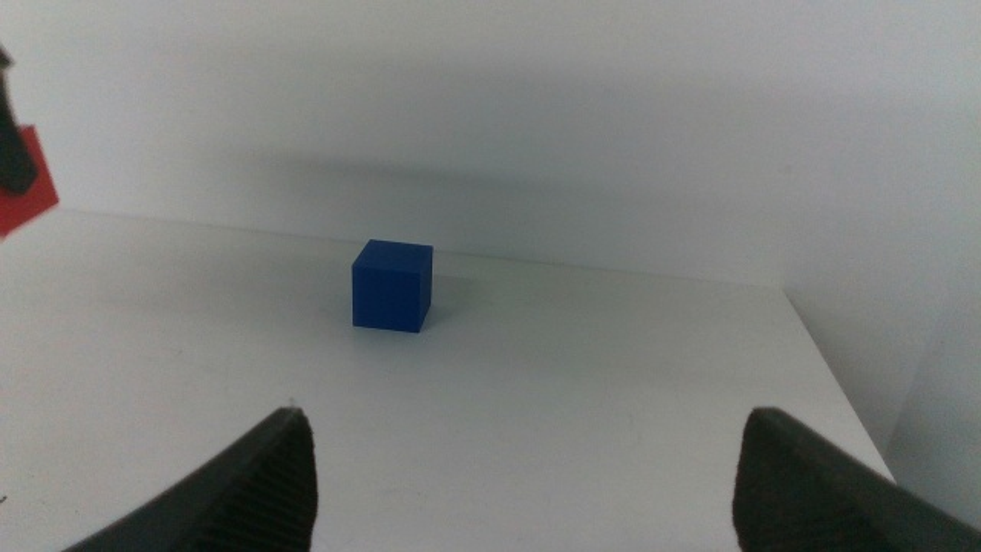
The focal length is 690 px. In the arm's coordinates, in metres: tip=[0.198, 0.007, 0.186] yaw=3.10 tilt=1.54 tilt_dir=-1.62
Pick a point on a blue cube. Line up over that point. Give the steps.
Blue cube: pixel (390, 287)
Where the gripper would land: below the picture
Offset right in the picture ≈ -0.071 m
Offset up in the picture ≈ 0.362 m
Picture right, in the arm's axes = (cos(yaw), sin(yaw)) = (cos(3.10), sin(3.10)) = (-0.999, 0.042)
Picture up, in the arm's axes = (-sin(yaw), cos(yaw)) = (-0.042, -0.999)
Move = offset right * picture right + offset up * picture up = -0.071 * (-0.999, 0.042) + 0.362 * (-0.042, -0.999) = (0.056, -0.365) m
Target = tip + move = (0.198, 0.007) + (0.056, -0.365) = (0.254, -0.358) m
Length of the move = sqrt(0.056^2 + (-0.365)^2) = 0.369 m
Lined up before moving (within 0.02 m)? 0.369 >= 0.02, so no
